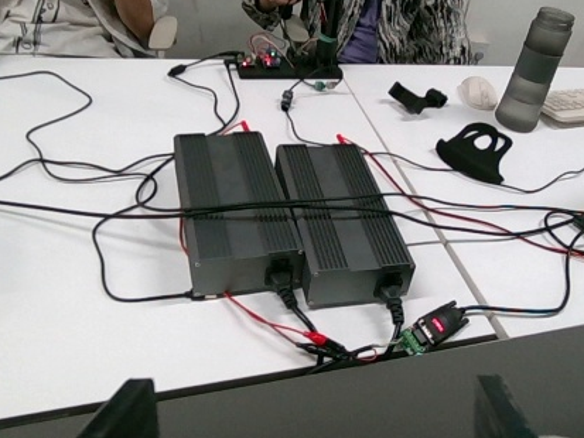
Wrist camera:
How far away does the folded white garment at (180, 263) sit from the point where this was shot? folded white garment not visible
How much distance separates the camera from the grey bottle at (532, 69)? about 909 mm
